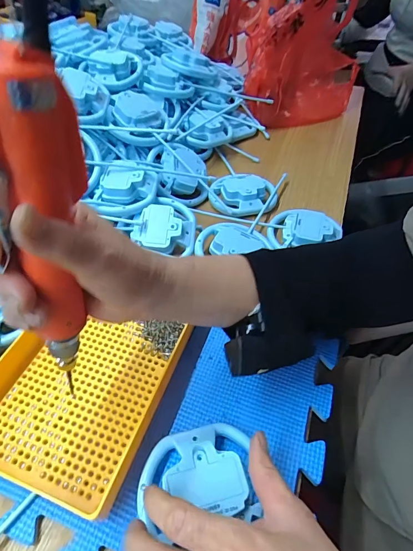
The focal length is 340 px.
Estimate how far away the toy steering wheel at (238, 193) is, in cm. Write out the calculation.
Opposite edges: (208, 195), (277, 195)
True span ≈ 10.4 cm
Apparent span = 277 - 208 = 69 px
Distance from the camera = focal length × true span / apparent span = 340 × 10.4 / 69 = 51.2 cm
